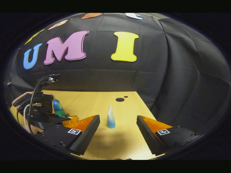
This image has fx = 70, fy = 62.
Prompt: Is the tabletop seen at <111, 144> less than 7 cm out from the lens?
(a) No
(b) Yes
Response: a

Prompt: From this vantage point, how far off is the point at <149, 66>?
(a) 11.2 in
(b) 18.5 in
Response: b

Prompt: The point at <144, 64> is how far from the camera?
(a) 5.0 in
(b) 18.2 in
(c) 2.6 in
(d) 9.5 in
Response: b

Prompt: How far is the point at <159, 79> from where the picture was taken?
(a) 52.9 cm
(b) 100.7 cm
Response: a

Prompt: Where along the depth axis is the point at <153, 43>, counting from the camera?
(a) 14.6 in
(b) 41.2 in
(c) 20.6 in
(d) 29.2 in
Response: a

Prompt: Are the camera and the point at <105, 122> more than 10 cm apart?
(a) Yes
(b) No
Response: a

